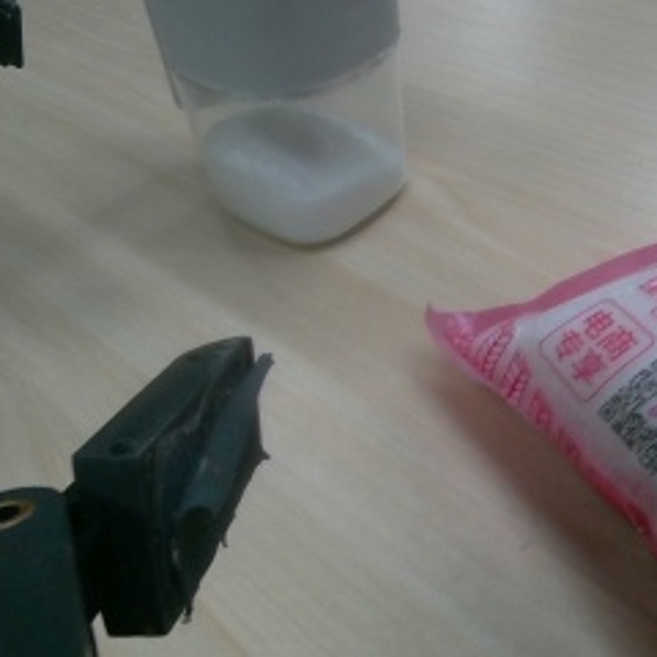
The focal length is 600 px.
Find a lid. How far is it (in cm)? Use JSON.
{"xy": [247, 47], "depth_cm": 18.0}
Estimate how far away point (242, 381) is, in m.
0.092
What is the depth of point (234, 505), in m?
0.081
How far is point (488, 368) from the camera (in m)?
0.184
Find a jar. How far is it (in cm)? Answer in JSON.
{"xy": [280, 64], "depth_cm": 18.4}
